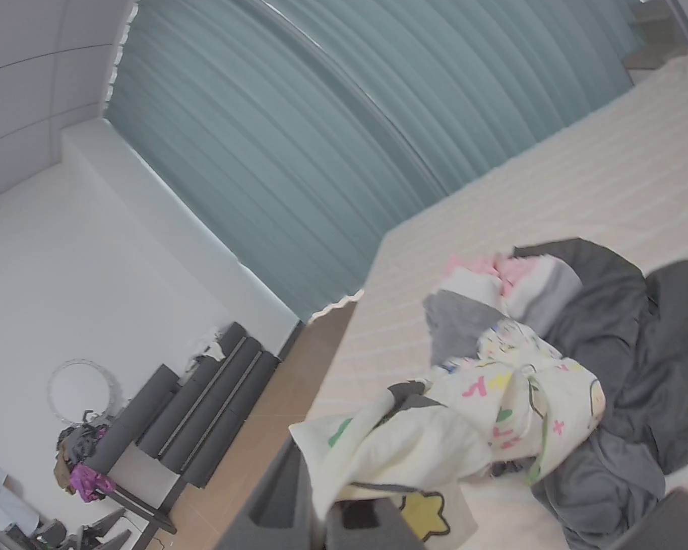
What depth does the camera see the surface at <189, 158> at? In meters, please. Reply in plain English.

The surface at <189, 158> is at a depth of 1.745m.

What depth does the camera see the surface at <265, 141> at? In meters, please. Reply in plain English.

The surface at <265, 141> is at a depth of 1.549m.

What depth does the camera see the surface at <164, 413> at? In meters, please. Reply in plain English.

The surface at <164, 413> is at a depth of 1.301m.

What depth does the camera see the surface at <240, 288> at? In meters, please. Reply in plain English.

The surface at <240, 288> is at a depth of 2.102m.

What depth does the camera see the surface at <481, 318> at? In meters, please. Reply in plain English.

The surface at <481, 318> is at a depth of 0.377m.

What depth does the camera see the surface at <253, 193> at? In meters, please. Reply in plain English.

The surface at <253, 193> is at a depth of 1.805m.

